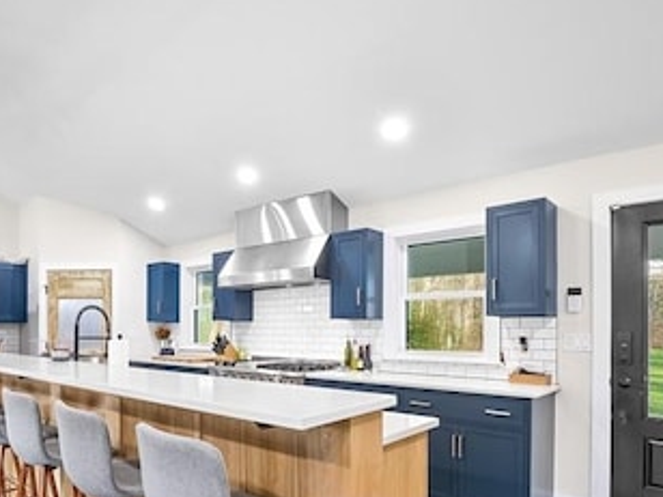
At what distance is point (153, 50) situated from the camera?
11.0 feet

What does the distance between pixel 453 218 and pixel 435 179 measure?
0.32 metres

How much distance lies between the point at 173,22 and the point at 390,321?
2758 mm

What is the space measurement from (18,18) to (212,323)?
12.0 feet

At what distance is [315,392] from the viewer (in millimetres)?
1669

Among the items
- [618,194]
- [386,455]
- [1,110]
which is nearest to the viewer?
[386,455]

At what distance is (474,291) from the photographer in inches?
163

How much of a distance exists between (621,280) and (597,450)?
1069 millimetres

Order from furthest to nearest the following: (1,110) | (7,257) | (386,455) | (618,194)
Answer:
(7,257) → (1,110) → (618,194) → (386,455)

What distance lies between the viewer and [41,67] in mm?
3578

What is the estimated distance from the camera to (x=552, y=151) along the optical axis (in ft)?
12.3

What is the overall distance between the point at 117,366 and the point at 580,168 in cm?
319

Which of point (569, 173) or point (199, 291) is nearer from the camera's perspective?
point (569, 173)

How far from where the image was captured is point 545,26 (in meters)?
2.92

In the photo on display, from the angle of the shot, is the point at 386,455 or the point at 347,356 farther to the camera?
the point at 347,356

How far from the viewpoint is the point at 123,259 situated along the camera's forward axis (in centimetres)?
598

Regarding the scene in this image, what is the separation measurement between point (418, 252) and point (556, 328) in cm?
122

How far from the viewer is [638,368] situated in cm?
339

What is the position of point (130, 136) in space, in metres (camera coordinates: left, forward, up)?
(1.80, 4.36, 0.96)

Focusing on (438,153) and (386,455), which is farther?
(438,153)

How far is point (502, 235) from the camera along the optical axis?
12.3ft

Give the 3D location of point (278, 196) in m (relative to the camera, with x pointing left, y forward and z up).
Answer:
(0.55, 4.83, 0.45)

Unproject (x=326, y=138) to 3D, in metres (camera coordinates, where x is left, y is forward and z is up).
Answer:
(0.09, 3.95, 0.77)
